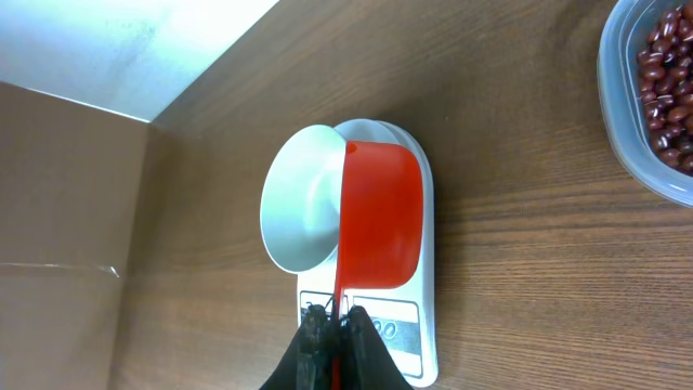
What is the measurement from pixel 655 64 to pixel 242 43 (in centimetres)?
62.2

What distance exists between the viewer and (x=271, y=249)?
30.3cm

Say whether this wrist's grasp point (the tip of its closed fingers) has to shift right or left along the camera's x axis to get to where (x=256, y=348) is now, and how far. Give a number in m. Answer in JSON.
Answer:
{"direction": "left", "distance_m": 0.108}

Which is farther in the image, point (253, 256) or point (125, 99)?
point (125, 99)

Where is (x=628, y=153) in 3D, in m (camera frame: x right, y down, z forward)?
(0.121, -0.018, 0.148)

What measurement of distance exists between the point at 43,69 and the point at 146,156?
0.280 m

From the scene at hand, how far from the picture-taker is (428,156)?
0.308m

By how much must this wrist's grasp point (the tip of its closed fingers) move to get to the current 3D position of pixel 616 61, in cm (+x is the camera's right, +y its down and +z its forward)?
(12.5, -9.6, 6.4)

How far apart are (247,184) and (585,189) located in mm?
427

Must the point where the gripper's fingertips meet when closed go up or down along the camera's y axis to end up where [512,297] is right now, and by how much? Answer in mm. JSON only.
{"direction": "down", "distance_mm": 35}

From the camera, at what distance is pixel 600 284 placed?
0.674 feet

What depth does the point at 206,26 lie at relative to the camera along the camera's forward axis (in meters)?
0.632

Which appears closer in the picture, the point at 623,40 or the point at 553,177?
the point at 623,40

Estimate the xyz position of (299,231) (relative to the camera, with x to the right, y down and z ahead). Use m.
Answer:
(-0.041, 0.034, 0.329)

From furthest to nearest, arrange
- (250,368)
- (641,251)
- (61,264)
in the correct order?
(61,264), (250,368), (641,251)

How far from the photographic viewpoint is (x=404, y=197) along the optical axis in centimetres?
10.4

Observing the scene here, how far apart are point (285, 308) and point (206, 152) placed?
1.253ft

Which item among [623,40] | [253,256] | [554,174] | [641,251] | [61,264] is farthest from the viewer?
[61,264]

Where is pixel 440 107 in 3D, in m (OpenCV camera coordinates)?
(0.085, -0.077, 0.309)

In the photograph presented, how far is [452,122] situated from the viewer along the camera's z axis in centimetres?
29.7

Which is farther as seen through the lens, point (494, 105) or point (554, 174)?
point (494, 105)

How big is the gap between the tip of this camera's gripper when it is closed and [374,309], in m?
0.208

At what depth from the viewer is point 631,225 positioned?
0.658 feet

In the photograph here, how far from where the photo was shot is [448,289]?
27.2 cm

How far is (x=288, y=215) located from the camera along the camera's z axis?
1.088 feet

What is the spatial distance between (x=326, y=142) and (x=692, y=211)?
0.238 meters

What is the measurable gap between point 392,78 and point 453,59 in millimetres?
67
